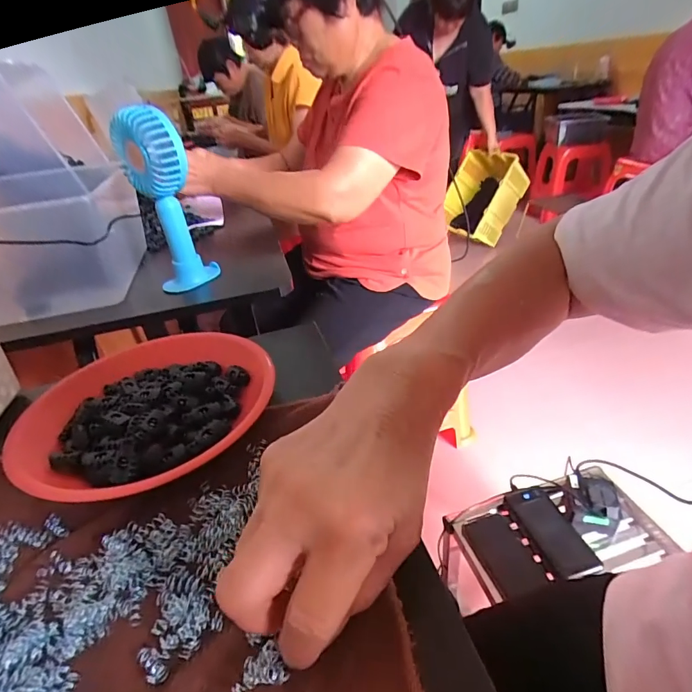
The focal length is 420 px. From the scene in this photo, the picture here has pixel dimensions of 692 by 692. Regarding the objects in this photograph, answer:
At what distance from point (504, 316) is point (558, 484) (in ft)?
2.024

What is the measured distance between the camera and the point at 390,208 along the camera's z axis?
2.814 feet

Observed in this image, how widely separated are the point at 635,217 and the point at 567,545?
568mm

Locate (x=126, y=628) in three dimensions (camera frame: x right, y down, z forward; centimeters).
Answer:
(-11.1, 14.3, 21.3)

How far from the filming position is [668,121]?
1771 mm

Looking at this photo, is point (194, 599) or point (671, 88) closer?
point (194, 599)

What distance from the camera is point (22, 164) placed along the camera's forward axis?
82.3 cm

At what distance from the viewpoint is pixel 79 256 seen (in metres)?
0.550

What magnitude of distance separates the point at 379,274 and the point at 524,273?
599 mm

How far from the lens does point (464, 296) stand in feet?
0.958

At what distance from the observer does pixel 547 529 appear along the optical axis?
0.667 meters

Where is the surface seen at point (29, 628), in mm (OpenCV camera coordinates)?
(-161, 144, 214)

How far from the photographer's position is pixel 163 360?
40.5 cm

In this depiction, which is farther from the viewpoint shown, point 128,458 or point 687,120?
point 687,120

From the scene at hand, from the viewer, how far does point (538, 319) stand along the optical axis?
31.5cm

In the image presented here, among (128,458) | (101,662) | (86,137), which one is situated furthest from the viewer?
(86,137)

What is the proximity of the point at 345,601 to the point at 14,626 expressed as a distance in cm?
18.1

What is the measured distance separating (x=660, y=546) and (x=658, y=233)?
0.625 meters

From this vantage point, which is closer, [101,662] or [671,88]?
[101,662]

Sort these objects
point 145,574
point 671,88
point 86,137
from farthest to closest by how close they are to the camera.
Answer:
1. point 671,88
2. point 86,137
3. point 145,574

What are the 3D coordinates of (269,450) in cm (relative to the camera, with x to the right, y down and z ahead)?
(-3.9, 5.4, 21.7)

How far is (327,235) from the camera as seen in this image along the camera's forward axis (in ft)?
3.018

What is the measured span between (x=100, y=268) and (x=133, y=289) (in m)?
0.207
